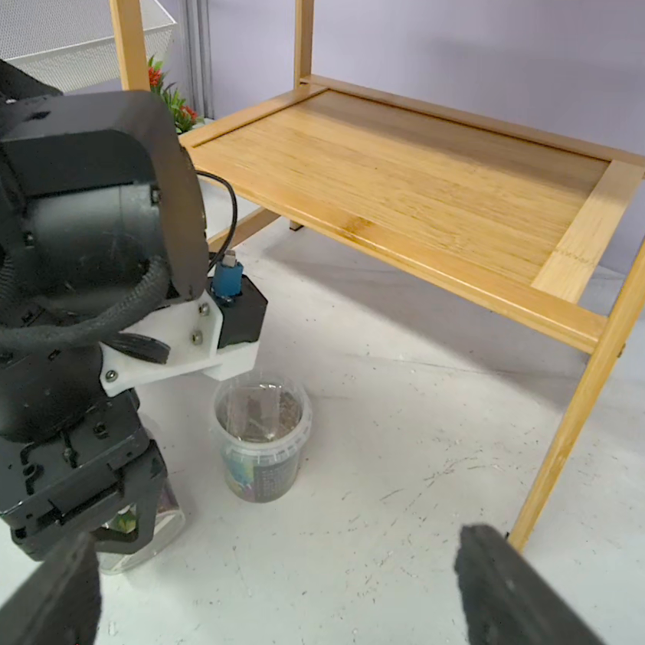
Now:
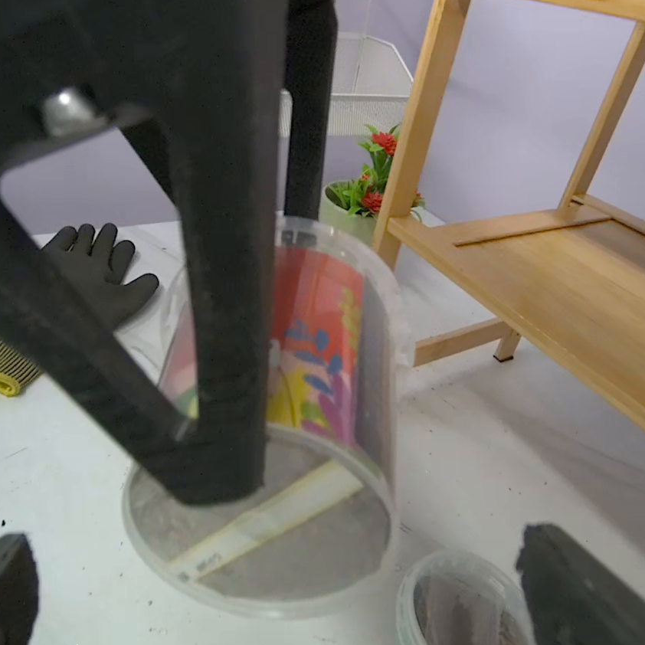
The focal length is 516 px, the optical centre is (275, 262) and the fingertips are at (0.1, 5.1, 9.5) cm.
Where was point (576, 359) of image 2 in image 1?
[277, 201]
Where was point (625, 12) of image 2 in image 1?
out of view
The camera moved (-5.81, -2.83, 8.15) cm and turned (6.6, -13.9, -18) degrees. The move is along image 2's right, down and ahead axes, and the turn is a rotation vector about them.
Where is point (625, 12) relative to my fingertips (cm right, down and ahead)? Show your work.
In image 1: out of view, so can't triangulate
Estimated depth ~ 20.1 cm
Right of the camera ~ 13.7 cm
Down from the camera ~ -9.1 cm
Offset = (right, down, depth) - fingertips = (13.7, -9.1, 20.1) - (0.1, 5.1, 9.5) = (13.6, -14.2, 10.6) cm
If I closed now, would that point be between the fingertips? no
